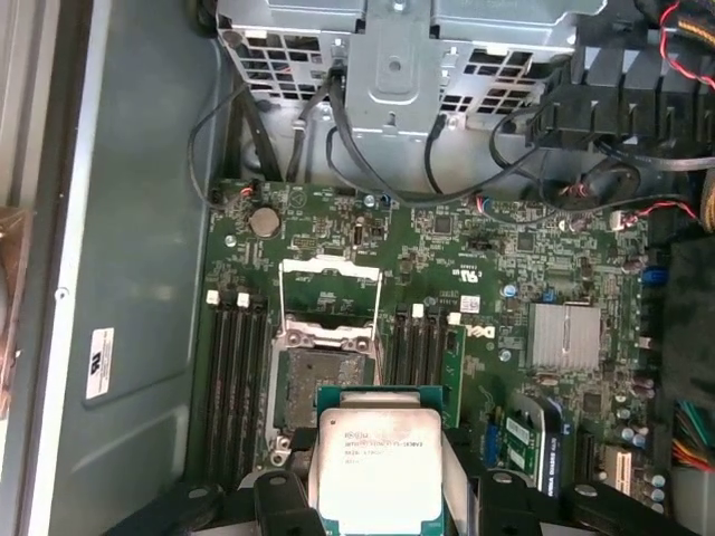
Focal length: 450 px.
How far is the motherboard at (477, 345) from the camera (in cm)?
30.7
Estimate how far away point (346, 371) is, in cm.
29.9
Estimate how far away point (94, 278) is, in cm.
18.7
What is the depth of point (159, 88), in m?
0.230
